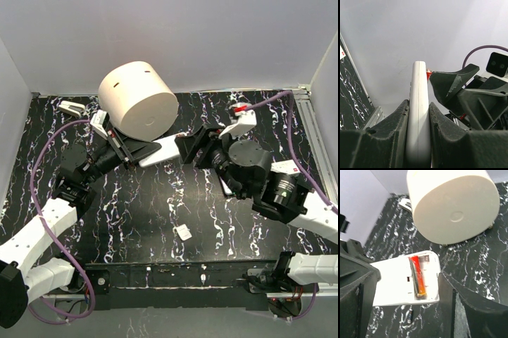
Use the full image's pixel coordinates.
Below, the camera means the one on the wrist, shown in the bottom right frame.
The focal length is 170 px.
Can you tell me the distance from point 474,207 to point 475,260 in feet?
0.528

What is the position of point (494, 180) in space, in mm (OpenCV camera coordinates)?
(262, -271, 643)

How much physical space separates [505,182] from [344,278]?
24.82 inches

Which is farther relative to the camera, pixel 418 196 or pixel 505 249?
pixel 505 249

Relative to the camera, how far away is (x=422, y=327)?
49.5 cm

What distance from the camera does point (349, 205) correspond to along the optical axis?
762mm

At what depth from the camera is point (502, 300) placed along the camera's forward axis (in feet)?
1.434

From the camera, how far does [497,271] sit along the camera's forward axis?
0.479m

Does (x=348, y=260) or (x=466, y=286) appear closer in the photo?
(x=348, y=260)

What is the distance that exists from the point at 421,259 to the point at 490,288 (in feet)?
1.144

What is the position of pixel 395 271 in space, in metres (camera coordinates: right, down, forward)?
(-0.033, 0.020, 0.190)

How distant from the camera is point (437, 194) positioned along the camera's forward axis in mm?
398

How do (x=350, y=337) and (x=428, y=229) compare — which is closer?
(x=350, y=337)

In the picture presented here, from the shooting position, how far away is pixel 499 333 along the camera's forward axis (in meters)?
0.050

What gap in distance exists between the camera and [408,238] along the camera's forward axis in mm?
706

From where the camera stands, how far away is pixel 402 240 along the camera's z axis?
714mm

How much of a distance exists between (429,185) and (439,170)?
0.045 meters
